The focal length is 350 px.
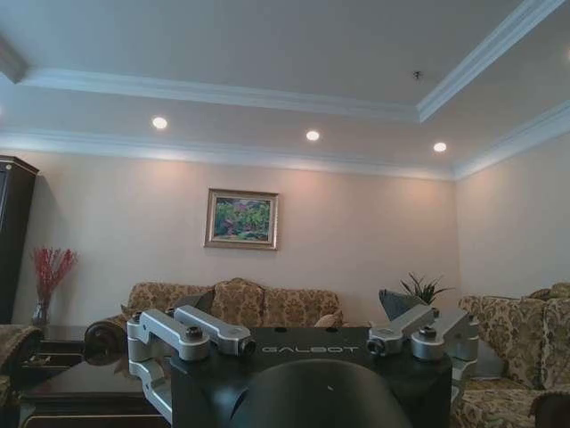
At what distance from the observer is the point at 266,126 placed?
3.248 m

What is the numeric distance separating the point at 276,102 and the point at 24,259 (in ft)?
9.102

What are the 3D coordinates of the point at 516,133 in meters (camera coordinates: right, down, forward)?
(2.158, -0.763, 3.163)

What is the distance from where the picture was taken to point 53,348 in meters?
2.459

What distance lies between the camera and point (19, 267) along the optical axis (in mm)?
3212

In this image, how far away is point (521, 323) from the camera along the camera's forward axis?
6.894 ft

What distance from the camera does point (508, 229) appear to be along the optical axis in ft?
10.616

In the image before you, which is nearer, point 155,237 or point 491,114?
point 491,114

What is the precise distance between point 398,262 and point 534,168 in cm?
152.0

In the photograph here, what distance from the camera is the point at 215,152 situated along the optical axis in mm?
3716

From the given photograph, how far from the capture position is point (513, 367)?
2047 mm

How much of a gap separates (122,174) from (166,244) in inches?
34.09

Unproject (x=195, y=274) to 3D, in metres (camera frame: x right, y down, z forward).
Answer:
(-0.850, 0.575, 3.466)

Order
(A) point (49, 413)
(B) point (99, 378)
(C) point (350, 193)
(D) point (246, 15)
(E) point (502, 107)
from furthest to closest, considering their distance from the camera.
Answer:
1. (C) point (350, 193)
2. (E) point (502, 107)
3. (D) point (246, 15)
4. (B) point (99, 378)
5. (A) point (49, 413)

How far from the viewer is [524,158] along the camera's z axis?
313.2cm

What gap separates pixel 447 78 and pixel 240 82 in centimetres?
157.8

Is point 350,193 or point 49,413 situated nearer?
point 49,413

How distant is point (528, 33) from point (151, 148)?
10.633ft

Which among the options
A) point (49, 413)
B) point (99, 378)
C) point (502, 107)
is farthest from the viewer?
point (502, 107)

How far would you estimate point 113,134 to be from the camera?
11.584 feet

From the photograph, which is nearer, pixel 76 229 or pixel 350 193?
pixel 76 229

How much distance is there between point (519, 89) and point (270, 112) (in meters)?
1.894

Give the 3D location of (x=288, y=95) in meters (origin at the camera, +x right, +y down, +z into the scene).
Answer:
(0.060, -1.002, 2.891)
